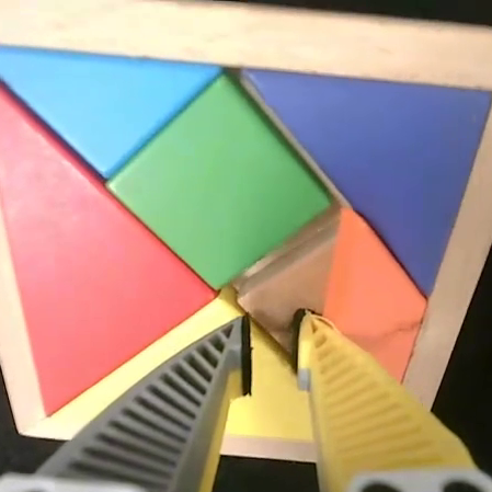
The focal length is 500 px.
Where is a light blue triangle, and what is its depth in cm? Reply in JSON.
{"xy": [98, 92], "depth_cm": 10.1}
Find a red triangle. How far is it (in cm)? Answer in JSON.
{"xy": [54, 264], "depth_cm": 12.1}
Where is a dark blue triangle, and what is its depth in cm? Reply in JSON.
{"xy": [403, 153], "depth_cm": 10.4}
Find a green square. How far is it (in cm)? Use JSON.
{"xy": [219, 181], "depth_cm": 10.8}
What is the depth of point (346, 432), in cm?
8.9
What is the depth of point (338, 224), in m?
0.112
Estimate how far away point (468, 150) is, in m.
0.102
